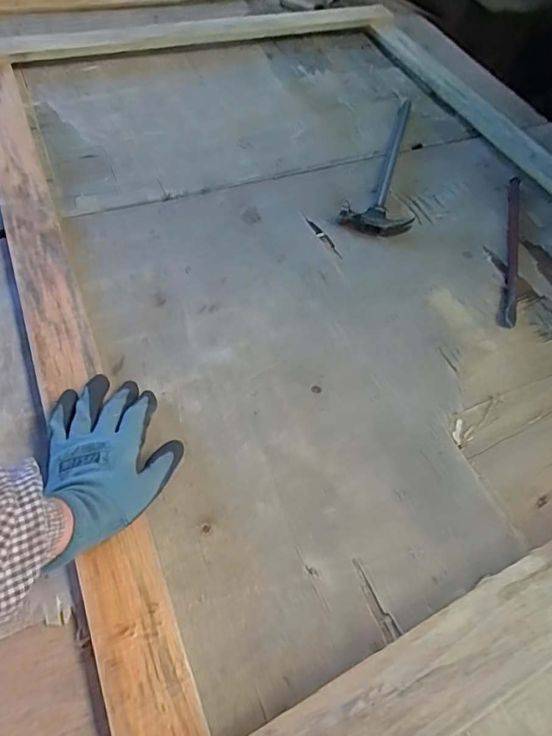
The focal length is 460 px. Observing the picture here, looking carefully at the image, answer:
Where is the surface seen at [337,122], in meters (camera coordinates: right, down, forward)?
(0.107, -0.431, 0.785)

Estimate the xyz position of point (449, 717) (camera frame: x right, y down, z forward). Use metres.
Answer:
(0.115, 0.230, 0.314)

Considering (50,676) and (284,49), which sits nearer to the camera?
(50,676)

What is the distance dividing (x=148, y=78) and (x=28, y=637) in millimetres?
857

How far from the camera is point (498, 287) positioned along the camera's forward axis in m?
0.608

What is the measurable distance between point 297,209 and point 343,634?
1.715 ft

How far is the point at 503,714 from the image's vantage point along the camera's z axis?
1.202 ft

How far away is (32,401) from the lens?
0.465m

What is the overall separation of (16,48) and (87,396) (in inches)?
26.88

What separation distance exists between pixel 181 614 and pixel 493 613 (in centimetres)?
23.9

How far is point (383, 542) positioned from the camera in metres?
0.422

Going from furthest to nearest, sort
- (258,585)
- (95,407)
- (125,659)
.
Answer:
(95,407) > (258,585) > (125,659)

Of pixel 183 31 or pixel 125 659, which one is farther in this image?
pixel 183 31

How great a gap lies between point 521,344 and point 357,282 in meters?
0.216

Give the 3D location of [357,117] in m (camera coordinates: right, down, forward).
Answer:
(0.146, -0.447, 0.799)

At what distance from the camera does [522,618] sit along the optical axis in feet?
1.133

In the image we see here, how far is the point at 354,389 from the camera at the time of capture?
1.650 feet

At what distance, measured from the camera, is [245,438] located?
0.462 metres

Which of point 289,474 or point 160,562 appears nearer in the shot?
point 160,562

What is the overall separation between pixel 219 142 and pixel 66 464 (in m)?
0.563

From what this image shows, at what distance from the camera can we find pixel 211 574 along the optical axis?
0.397 m

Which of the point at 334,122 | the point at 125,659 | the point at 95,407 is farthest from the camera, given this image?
the point at 334,122

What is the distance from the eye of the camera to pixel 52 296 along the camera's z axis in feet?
1.688
